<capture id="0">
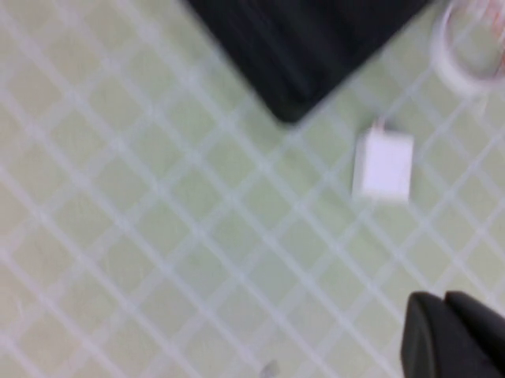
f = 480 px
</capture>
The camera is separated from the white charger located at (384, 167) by 424 mm.
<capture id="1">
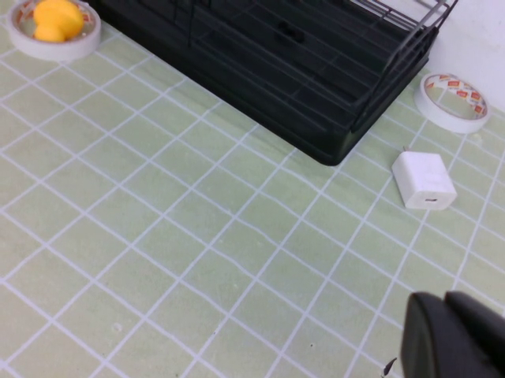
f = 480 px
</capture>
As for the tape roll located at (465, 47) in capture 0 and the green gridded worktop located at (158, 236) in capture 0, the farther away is the tape roll.
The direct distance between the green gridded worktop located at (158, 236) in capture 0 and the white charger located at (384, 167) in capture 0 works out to 205 mm.
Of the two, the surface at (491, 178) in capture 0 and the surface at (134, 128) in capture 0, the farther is the surface at (491, 178) in capture 0.
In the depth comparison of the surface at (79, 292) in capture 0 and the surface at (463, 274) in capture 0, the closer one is the surface at (79, 292) in capture 0.
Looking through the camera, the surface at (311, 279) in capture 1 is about 401 mm away.
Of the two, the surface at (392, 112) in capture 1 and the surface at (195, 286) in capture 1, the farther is the surface at (392, 112) in capture 1.
